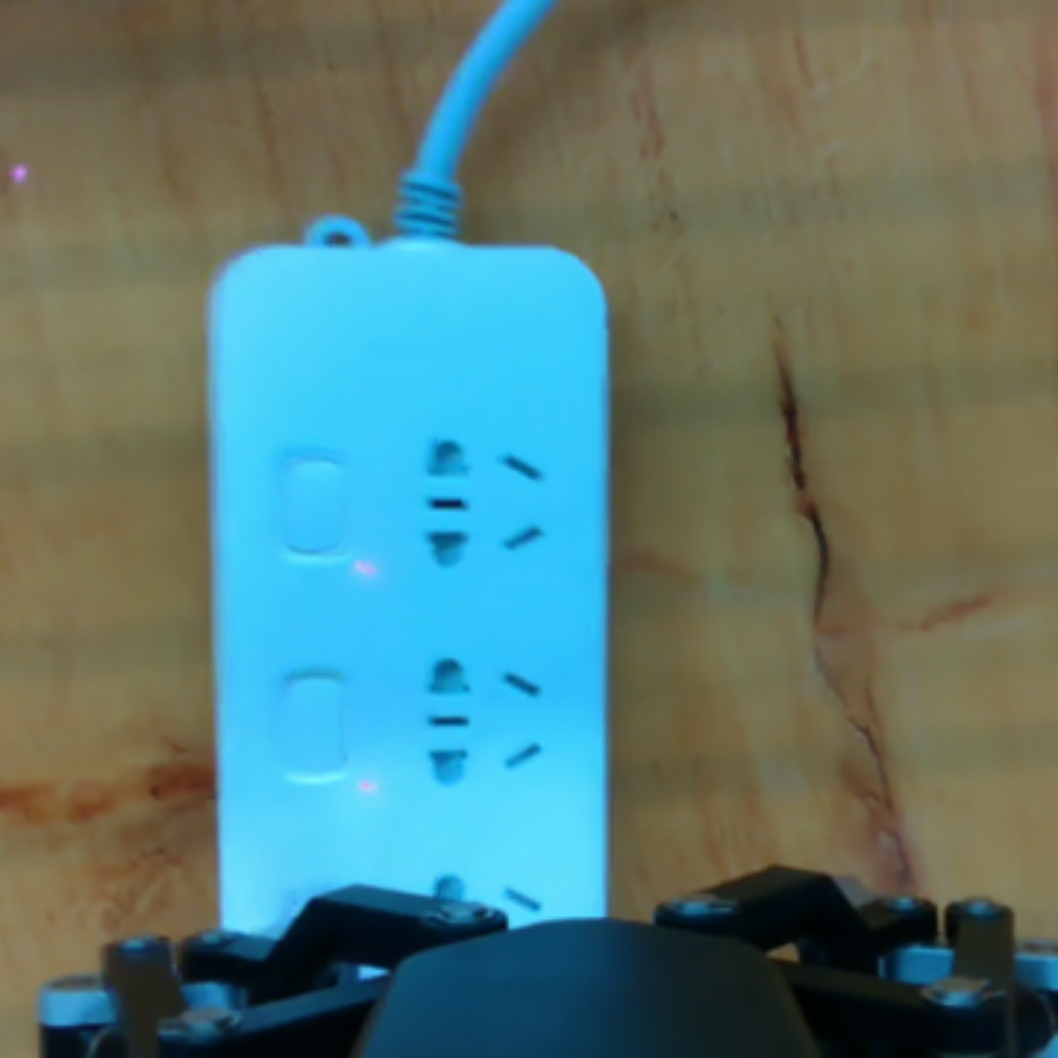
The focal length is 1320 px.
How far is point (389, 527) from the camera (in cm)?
25.2
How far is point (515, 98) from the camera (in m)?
0.274
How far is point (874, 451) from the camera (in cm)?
28.4
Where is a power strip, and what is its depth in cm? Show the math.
Pixel: (412, 354)
Opposite edges: (216, 578), (606, 578)
Size in pixels = 606 − 216 = 390 px
True size ≈ 7.4 cm
Depth = focal length × true size / size in pixels = 1320 × 7.4 / 390 = 25.0 cm
